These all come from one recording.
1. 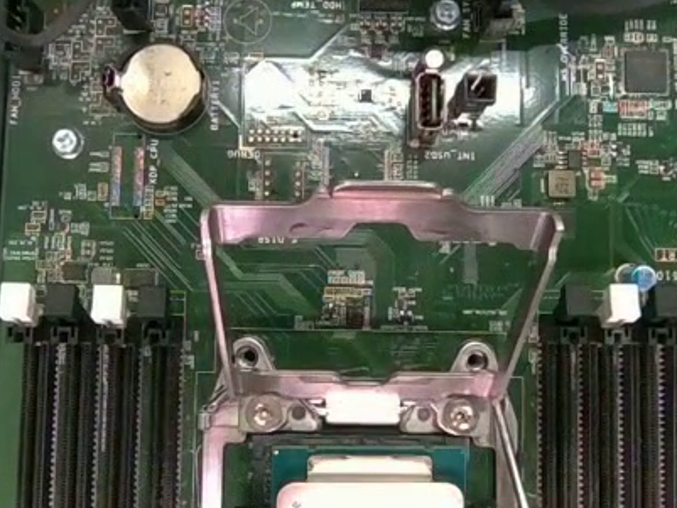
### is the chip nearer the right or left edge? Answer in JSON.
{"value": "right"}

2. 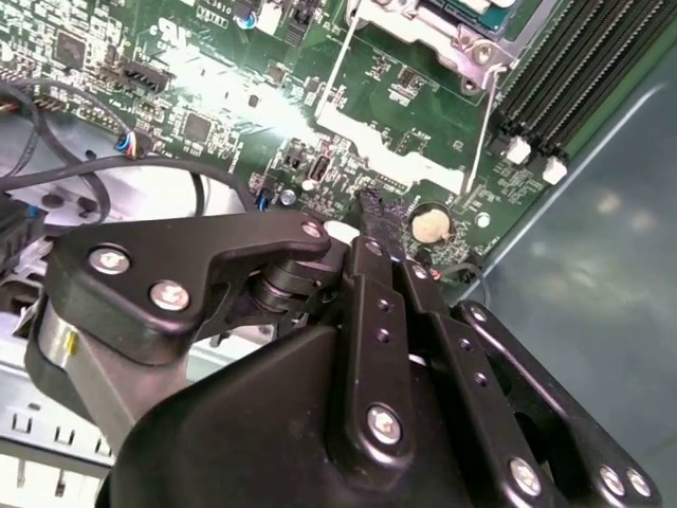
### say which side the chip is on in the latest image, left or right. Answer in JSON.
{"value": "left"}

